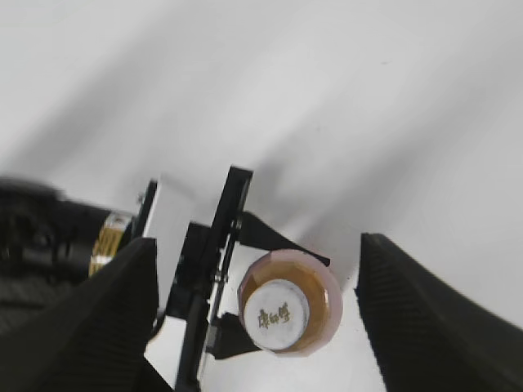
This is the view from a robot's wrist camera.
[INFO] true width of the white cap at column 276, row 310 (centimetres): 3.1
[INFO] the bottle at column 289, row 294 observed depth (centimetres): 18.5
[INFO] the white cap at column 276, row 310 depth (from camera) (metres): 0.184
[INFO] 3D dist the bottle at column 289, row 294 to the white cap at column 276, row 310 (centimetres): 0.9
